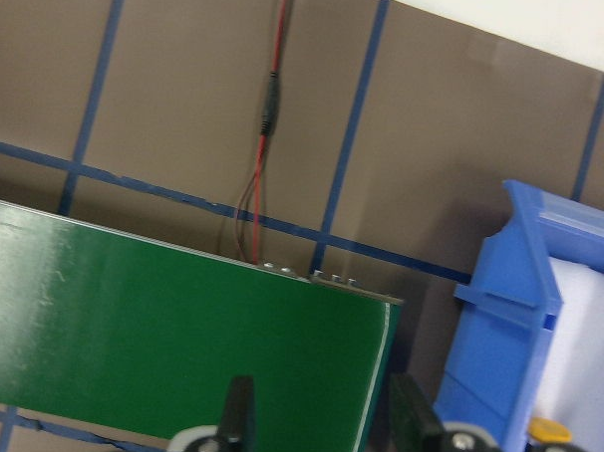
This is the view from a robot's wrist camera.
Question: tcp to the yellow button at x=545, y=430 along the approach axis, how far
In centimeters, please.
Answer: 23.7 centimeters more.

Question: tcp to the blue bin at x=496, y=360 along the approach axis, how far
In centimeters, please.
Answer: 20.3 centimeters more.

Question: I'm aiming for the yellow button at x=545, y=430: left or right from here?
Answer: Right for the yellow button at x=545, y=430.

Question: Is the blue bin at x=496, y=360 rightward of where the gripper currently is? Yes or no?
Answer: yes

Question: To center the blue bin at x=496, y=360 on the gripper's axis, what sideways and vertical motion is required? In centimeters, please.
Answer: The gripper should go 15.4 centimeters right and 6.6 centimeters down.

